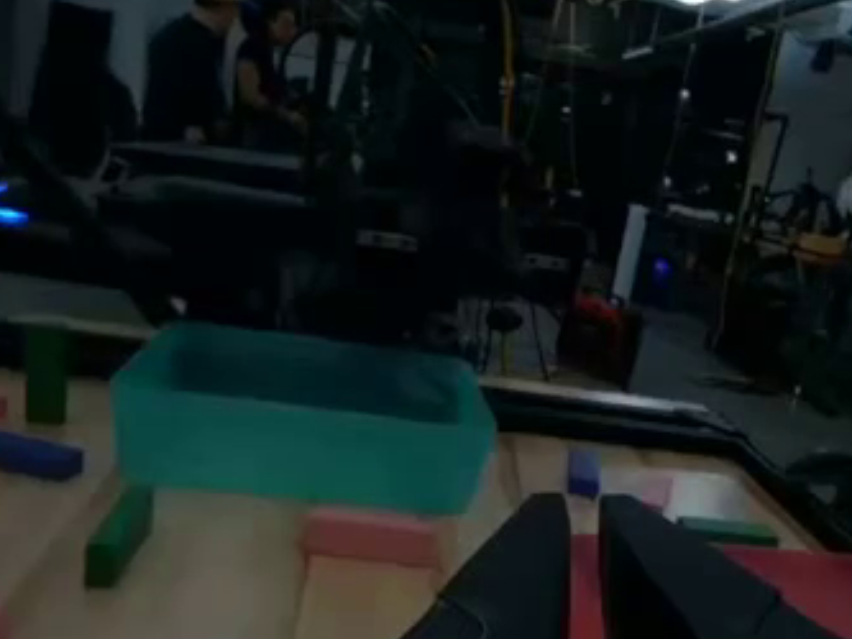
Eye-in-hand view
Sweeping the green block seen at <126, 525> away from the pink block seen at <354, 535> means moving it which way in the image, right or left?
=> left
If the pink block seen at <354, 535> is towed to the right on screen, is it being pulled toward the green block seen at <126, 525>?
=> no
